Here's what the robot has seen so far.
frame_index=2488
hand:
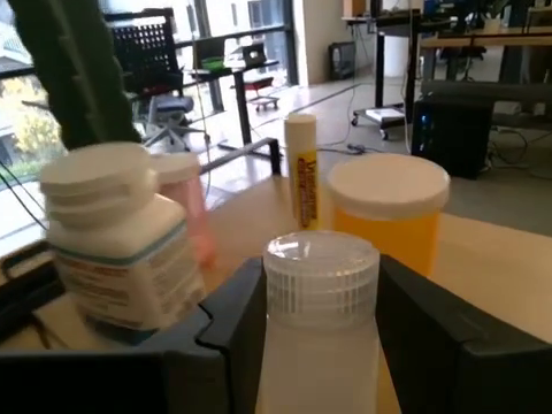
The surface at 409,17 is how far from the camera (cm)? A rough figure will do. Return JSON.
{"answer_cm": 279}

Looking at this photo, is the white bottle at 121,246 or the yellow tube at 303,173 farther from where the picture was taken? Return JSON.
{"answer": "yellow tube"}

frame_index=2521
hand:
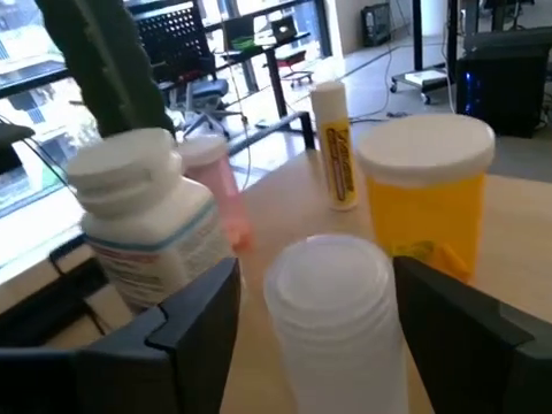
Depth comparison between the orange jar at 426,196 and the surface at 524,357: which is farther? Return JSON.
{"answer": "orange jar at 426,196"}

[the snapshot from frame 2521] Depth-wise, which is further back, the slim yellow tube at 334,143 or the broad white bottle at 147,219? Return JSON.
{"answer": "slim yellow tube"}

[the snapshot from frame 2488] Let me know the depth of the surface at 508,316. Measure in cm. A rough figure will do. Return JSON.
{"answer_cm": 16}

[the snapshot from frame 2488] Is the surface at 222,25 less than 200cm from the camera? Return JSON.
{"answer": false}

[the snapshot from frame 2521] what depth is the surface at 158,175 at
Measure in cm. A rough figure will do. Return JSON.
{"answer_cm": 13}

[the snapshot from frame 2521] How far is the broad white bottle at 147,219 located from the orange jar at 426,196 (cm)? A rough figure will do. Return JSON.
{"answer_cm": 9}

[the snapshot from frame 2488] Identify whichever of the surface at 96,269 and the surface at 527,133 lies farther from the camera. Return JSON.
{"answer": "surface at 527,133"}

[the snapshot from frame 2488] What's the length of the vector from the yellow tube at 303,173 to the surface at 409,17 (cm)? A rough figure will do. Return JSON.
{"answer_cm": 311}

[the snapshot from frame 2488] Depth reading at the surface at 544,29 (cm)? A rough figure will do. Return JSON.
{"answer_cm": 232}

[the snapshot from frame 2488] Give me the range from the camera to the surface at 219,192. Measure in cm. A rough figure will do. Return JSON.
{"answer_cm": 263}

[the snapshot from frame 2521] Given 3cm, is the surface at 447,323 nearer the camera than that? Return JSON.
{"answer": false}

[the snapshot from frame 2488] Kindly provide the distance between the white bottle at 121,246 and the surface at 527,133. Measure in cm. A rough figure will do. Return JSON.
{"answer_cm": 367}

